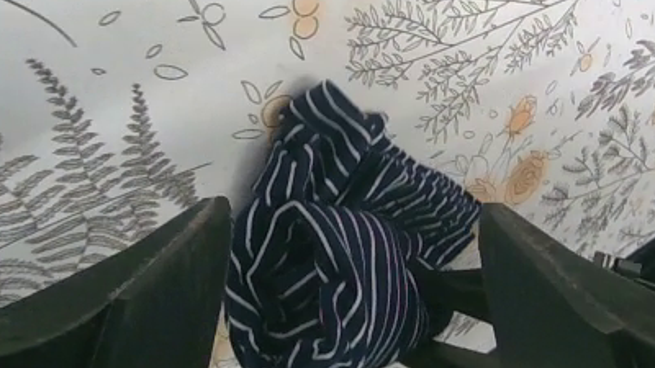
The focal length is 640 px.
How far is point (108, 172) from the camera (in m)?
0.185
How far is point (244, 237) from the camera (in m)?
0.214
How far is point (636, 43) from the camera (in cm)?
33.6
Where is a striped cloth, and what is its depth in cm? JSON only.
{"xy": [347, 215], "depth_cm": 21.5}
